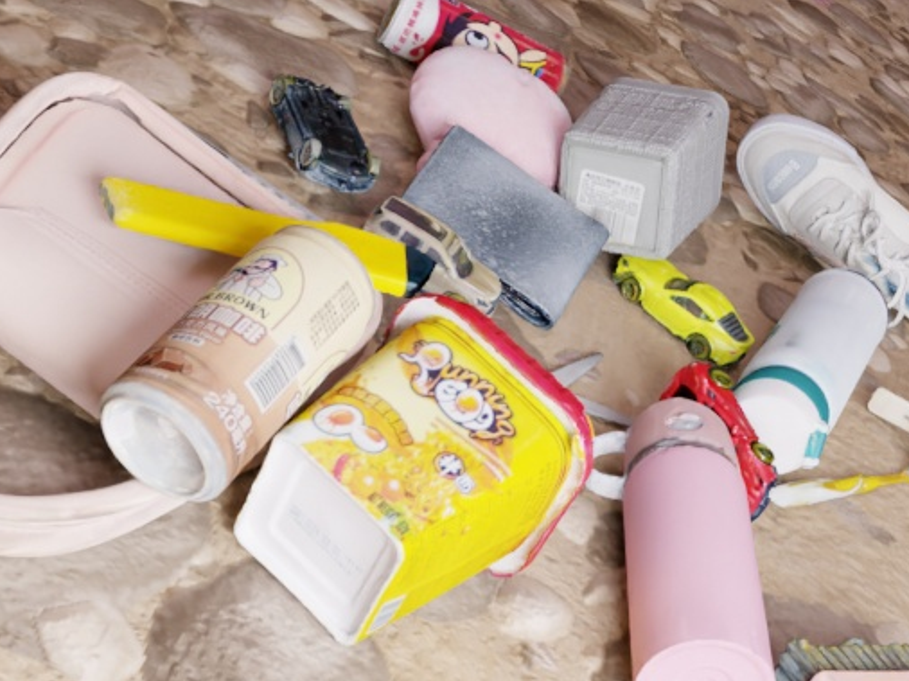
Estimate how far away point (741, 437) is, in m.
0.922
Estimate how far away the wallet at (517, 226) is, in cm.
100.4
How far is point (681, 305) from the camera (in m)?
1.061
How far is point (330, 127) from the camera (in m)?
0.973
